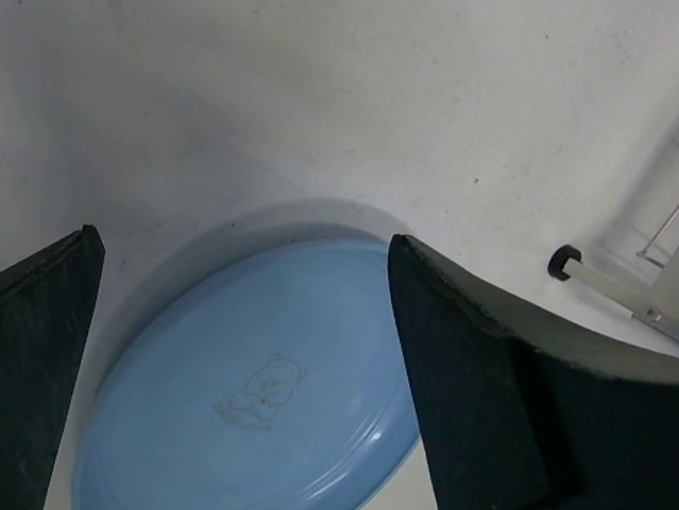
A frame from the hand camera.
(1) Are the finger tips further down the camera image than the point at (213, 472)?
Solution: No.
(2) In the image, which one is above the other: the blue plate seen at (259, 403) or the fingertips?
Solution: In the image, the fingertips are above the blue plate seen at (259, 403).
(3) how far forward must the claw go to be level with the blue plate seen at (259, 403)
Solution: Around 12 millimetres to go.
